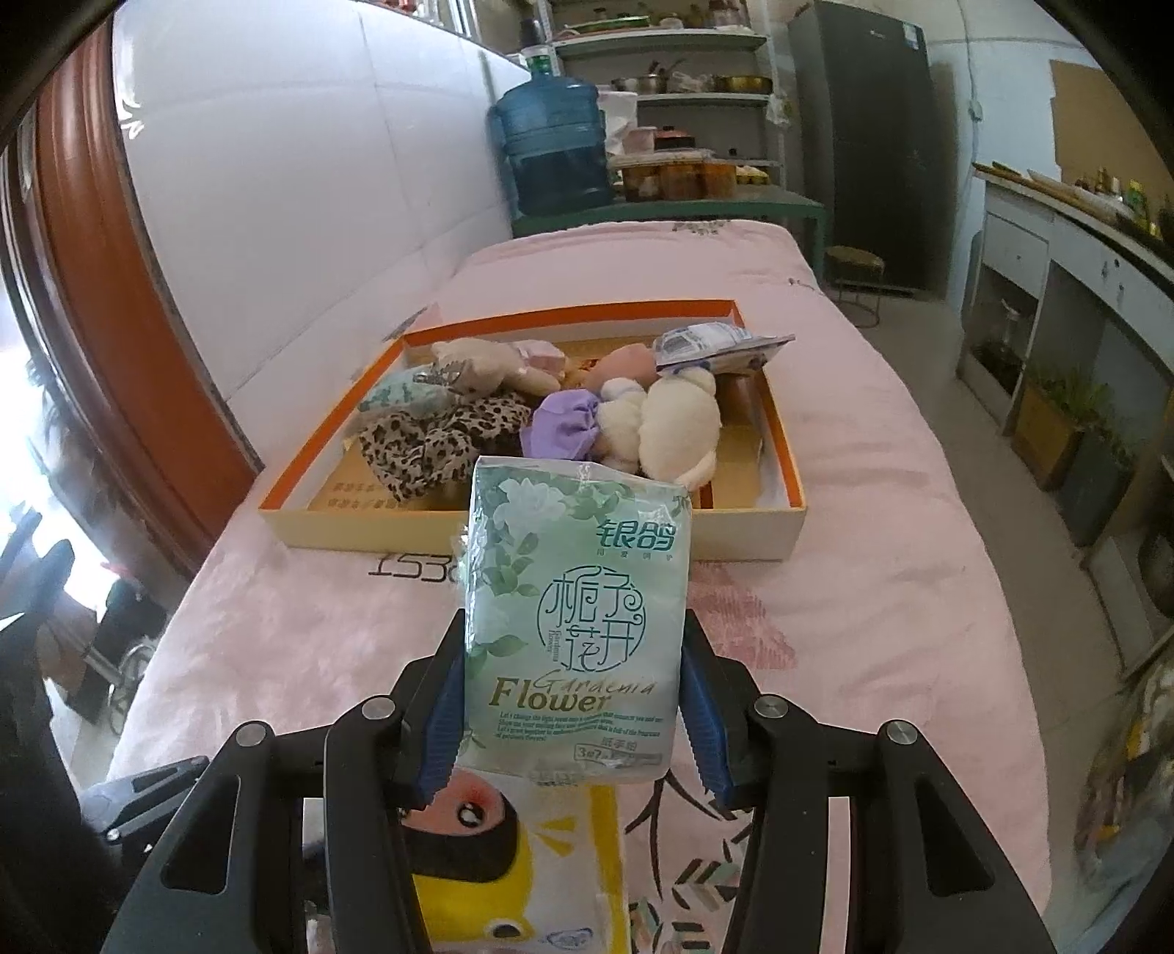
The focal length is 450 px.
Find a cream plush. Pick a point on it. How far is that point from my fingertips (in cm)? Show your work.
Where the fingertips would meet: at (583, 626), depth ~ 12.9 cm
Cream plush: at (682, 419), depth ~ 20.7 cm
Ahead = object depth - fingertip depth = 20.7 - 12.9 = 7.8 cm
Right of the fingertips ~ 4.7 cm
Down from the fingertips ~ -7.5 cm
Total distance = sqrt(ahead**2 + right**2 + down**2) = sqrt(7.8**2 + 4.7**2 + (-7.5)**2) = 11.8 cm
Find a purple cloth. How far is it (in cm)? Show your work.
Location: (564, 428)
Edge pixels: (532, 422), (597, 425)
Span in pixels = sqrt((597 - 532)**2 + (425 - 422)**2) = 65 px
True span ~ 3.3 cm
Depth = focal length * true span / span in pixels = 450 * 3.3 / 65 = 22.8 cm
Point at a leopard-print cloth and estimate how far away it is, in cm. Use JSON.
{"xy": [413, 455], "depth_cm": 23.7}
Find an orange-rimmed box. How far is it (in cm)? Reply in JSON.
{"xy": [336, 478], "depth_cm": 29.0}
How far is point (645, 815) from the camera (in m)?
0.128
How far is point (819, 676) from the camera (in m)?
0.151
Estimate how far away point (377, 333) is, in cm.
52.8
